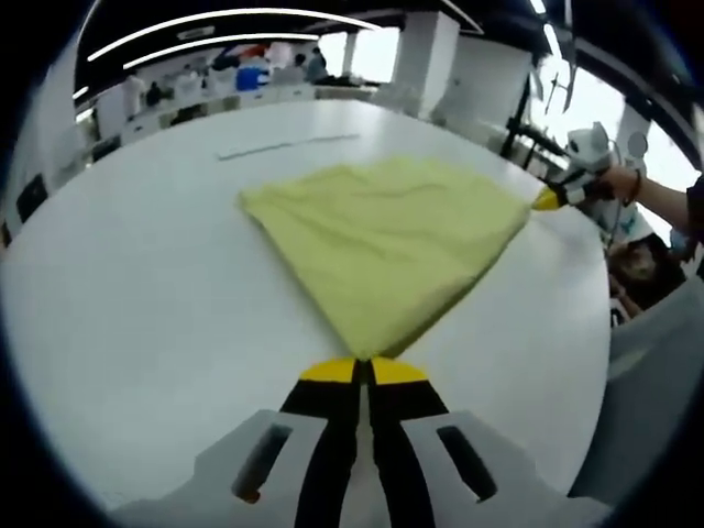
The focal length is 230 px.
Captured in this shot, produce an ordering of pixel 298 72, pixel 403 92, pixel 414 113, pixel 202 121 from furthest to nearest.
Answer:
1. pixel 414 113
2. pixel 298 72
3. pixel 403 92
4. pixel 202 121

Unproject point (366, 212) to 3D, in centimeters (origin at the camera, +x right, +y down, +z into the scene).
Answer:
(0.5, -4.5, 22.3)

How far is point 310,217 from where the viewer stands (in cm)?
20.4

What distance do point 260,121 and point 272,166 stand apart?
0.352 metres

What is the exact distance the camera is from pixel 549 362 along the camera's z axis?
0.413ft

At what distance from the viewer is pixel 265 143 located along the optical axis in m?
0.363

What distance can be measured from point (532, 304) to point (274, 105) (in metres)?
0.986

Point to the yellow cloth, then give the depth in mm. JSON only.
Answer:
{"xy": [385, 242], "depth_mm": 191}

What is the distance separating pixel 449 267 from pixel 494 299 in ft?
0.157

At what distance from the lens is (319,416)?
0.206 feet

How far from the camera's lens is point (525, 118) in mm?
643

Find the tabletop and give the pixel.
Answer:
[132, 297]

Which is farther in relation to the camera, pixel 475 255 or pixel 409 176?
pixel 409 176

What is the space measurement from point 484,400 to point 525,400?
0.118 feet

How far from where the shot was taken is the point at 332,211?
21.6 centimetres

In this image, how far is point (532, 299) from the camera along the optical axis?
17.3cm

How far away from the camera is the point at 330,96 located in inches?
94.71

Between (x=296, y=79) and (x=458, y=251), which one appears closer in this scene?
(x=458, y=251)

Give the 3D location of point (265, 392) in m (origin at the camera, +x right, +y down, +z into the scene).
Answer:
(-0.050, 0.070, 0.101)
